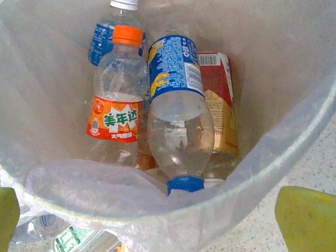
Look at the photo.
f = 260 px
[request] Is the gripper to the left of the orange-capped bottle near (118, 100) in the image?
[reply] no
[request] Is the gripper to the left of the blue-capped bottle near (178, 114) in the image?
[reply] yes
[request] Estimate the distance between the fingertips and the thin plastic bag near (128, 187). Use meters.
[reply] About 0.058 m from the thin plastic bag near (128, 187).
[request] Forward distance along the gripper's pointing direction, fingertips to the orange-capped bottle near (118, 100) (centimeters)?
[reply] Looks like 16.1 cm.
